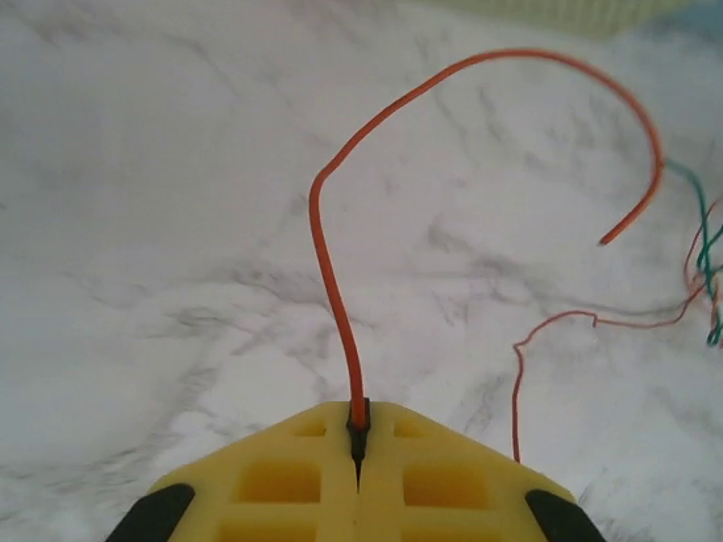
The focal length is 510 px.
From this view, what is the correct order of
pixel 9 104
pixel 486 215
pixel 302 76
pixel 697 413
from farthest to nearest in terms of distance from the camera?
pixel 697 413
pixel 486 215
pixel 302 76
pixel 9 104

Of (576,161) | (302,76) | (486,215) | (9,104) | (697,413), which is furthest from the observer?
(697,413)

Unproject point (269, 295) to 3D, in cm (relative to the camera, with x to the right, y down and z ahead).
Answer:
(-4.7, 1.2, 26.3)

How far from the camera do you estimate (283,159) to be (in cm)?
27.5

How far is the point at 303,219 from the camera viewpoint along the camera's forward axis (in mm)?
275

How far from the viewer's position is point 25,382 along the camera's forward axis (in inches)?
8.45

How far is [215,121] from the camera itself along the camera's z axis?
26.2cm

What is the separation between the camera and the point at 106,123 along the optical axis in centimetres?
23.9

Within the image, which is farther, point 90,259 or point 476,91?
point 476,91

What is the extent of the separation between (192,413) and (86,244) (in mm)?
92

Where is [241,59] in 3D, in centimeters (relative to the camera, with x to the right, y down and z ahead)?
(-6.4, -11.2, 27.1)

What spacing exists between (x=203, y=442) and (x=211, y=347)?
45mm

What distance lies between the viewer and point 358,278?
0.28 metres

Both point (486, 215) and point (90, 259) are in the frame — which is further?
point (486, 215)

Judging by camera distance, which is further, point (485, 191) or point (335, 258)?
point (485, 191)

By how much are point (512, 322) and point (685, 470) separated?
0.626 ft

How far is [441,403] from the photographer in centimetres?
29.8

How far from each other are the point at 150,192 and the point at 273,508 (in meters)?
0.21

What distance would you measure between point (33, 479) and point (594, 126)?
402 millimetres

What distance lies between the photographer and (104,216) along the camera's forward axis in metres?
0.23

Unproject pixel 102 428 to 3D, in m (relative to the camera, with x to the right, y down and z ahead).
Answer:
(-0.115, 0.070, 0.225)

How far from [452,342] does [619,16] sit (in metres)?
0.25

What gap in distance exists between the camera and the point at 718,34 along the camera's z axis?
448 mm
